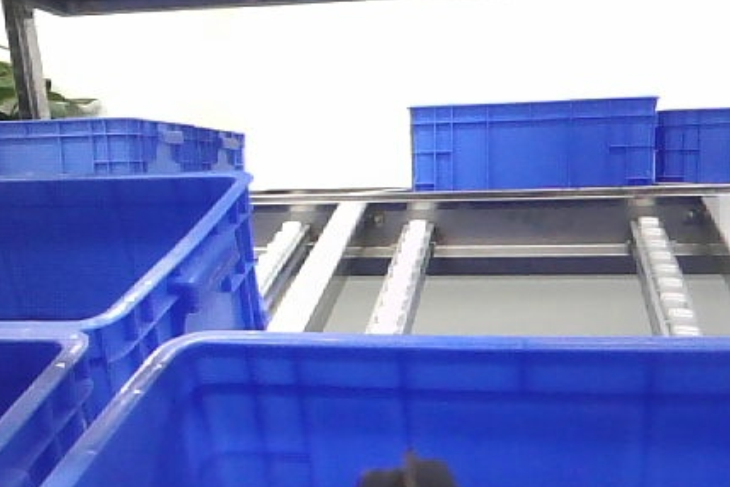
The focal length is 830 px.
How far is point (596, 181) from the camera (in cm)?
134.2
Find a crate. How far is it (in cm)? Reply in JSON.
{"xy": [569, 143], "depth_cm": 132.6}
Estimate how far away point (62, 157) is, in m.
1.487
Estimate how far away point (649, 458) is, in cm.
47.2
